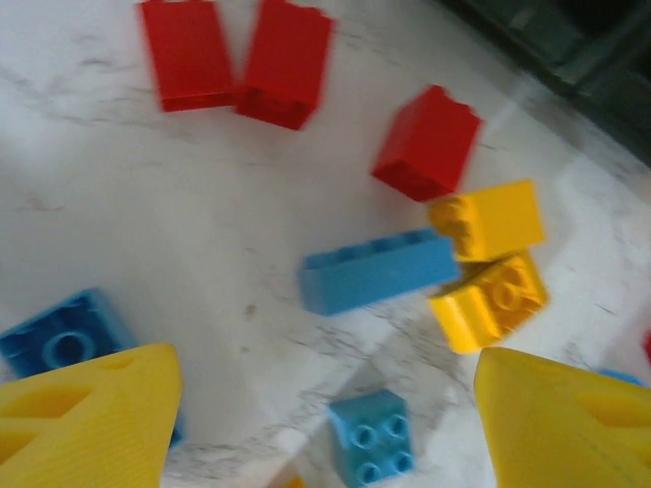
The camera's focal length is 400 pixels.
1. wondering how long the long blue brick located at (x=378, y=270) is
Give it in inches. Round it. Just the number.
3
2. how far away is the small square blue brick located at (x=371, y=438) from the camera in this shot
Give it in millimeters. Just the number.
165
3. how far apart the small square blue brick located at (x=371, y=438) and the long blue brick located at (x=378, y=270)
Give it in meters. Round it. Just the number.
0.07
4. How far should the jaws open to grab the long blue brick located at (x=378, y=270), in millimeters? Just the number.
24
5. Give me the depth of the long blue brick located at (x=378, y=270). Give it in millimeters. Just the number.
160
